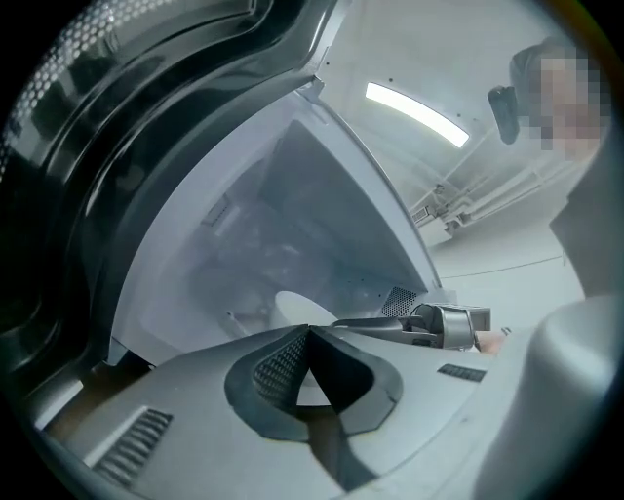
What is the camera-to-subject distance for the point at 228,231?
282 mm

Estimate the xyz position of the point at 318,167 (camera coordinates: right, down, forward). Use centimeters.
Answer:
(0.5, -7.1, 11.5)

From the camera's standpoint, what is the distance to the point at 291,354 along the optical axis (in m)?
0.08

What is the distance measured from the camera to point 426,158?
5.905ft

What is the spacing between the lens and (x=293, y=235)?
0.36 meters

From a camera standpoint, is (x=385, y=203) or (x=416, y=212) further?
(x=416, y=212)

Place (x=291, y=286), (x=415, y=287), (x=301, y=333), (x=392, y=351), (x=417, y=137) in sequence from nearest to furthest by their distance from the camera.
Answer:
(x=392, y=351), (x=301, y=333), (x=415, y=287), (x=291, y=286), (x=417, y=137)

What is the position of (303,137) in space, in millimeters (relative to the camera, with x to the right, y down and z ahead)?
(-6, -83, 92)

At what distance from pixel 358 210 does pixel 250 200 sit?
22.9cm

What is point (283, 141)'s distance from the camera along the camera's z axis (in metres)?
0.10

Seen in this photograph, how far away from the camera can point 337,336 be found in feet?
0.27

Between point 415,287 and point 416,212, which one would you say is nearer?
point 415,287

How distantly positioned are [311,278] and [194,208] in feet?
1.16

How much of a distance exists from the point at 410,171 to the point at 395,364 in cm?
312.4

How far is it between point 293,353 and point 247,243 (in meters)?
0.29

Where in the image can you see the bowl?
(291, 309)

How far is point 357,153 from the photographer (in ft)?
0.34

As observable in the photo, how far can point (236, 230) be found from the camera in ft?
0.98
